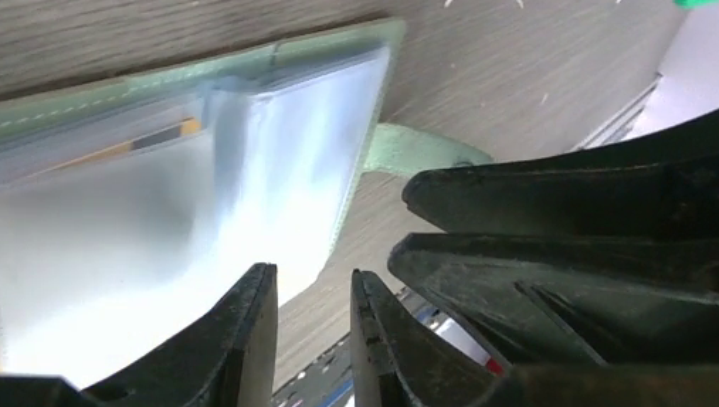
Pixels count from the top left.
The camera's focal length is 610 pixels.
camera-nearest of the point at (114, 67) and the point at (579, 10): the point at (114, 67)
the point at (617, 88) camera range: 0.55 metres
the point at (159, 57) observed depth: 0.13 metres
